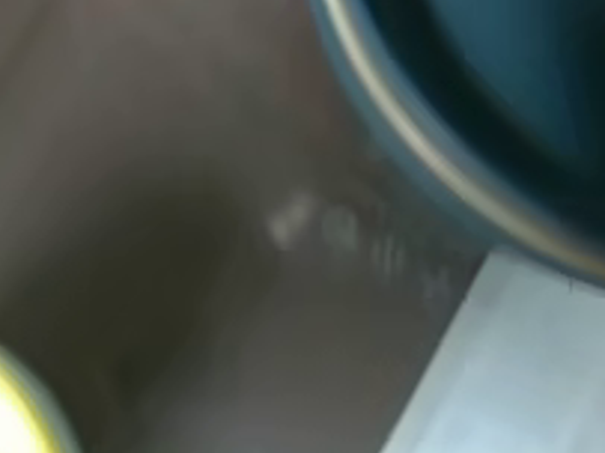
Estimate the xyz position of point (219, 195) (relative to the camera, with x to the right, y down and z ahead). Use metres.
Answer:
(-0.023, -0.008, 0.267)

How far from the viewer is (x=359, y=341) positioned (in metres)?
0.265

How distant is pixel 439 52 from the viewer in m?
0.251

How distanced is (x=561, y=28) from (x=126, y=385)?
0.462 ft

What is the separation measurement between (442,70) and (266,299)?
0.072 metres

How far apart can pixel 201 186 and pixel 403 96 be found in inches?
3.73

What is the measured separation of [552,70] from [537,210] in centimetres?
8.6

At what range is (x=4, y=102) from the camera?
0.263 metres

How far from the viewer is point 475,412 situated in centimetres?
26.6

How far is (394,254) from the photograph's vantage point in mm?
270

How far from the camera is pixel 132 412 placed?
0.831 feet

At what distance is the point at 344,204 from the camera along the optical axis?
0.271 metres

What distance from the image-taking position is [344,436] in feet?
0.855

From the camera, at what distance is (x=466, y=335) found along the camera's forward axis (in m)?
0.269

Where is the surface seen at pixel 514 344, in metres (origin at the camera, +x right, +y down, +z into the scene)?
(0.053, 0.031, 0.271)

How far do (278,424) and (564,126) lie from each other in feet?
0.334

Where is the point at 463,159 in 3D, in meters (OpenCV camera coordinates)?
(0.027, -0.011, 0.184)

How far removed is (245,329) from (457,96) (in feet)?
0.256
